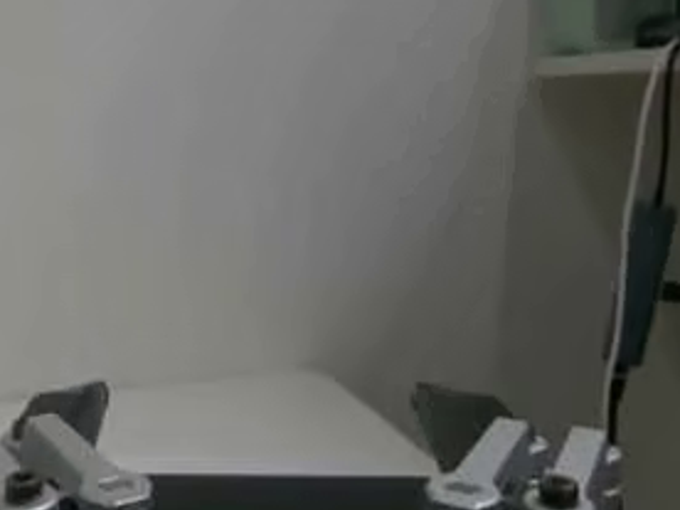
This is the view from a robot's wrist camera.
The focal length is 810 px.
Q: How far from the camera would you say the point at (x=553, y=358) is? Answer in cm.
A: It's about 88.4 cm away.
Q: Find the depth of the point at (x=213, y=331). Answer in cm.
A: The camera is 71.6 cm from the point at (x=213, y=331).
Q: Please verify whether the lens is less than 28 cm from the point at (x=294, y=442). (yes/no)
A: no
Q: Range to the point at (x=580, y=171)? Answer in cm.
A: I'd estimate 86.2 cm.
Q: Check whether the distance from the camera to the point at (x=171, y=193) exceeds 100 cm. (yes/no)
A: no
